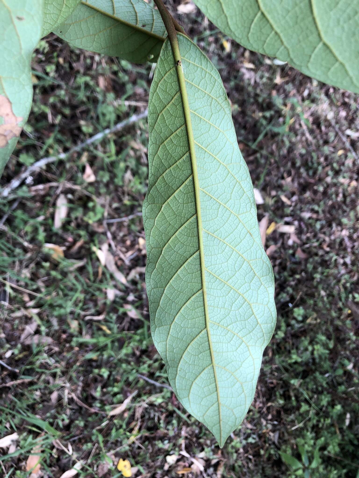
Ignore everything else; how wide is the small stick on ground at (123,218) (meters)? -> 0.006
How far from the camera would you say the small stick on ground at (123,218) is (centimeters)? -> 78.8
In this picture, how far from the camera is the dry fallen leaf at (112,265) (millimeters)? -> 779
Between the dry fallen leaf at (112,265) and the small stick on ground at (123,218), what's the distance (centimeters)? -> 8.6
